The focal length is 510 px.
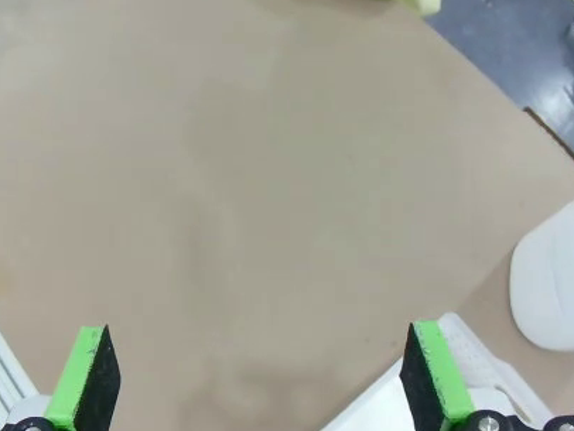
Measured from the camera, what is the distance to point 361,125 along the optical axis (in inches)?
21.20

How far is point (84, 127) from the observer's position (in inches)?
20.60

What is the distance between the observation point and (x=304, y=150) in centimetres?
52.6

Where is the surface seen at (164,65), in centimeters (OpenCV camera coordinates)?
(-13.8, -16.9, 55.2)

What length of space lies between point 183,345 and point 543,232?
349 millimetres

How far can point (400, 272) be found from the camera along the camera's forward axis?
490mm

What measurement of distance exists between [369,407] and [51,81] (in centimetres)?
49.1

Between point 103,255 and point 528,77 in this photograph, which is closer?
point 103,255

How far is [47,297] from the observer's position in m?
0.464

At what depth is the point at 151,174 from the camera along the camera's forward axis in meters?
0.510

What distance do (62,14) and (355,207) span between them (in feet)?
1.421

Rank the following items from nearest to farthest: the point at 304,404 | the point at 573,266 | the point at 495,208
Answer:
the point at 573,266 < the point at 304,404 < the point at 495,208

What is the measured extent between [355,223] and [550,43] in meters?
1.666

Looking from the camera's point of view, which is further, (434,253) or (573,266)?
(434,253)

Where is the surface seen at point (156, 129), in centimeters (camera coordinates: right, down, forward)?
(-13.8, -9.1, 52.7)

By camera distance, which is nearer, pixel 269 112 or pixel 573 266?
pixel 573 266

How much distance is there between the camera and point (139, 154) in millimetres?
517

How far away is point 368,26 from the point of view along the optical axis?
0.583 m

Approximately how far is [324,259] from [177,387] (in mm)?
184

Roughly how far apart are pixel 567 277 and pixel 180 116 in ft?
1.342

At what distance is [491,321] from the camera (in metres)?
0.477

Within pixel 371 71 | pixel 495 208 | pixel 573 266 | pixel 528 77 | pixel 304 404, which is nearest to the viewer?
pixel 573 266

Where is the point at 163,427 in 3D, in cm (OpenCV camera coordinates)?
(-11.1, 19.5, 43.3)
